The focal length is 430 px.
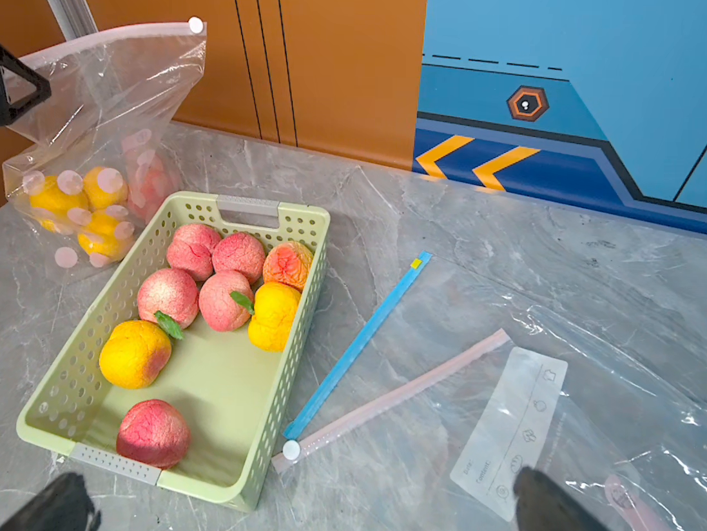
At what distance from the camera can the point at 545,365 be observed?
0.46 meters

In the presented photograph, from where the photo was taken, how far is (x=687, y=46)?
473 millimetres

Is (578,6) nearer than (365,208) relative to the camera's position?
Yes

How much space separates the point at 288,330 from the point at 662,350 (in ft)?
1.22

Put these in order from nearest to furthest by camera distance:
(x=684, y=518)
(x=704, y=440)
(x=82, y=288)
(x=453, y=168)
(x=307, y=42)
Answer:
(x=684, y=518) → (x=704, y=440) → (x=82, y=288) → (x=307, y=42) → (x=453, y=168)

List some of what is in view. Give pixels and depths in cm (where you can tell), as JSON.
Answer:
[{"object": "green basket", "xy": [203, 490], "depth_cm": 30.5}, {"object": "pink zipper", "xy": [397, 392], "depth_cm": 44.2}, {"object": "blue zipper", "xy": [356, 349], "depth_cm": 47.1}, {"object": "clear zip-top bag", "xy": [124, 91]}]

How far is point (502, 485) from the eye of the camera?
0.39 metres

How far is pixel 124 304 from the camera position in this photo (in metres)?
0.45

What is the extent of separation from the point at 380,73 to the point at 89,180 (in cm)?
39.7

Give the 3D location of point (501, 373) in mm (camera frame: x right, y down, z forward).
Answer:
(142, 98, 456)

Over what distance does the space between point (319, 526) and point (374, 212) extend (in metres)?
0.36

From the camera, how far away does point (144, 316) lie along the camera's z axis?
0.45m

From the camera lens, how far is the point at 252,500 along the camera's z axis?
0.36 metres

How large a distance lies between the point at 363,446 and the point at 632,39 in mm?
473

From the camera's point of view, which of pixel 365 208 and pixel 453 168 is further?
pixel 453 168

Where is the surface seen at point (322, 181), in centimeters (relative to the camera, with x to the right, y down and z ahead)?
(-5.1, -11.9, 65.0)

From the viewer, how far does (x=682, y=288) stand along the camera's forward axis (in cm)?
52.2

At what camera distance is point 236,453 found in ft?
1.32
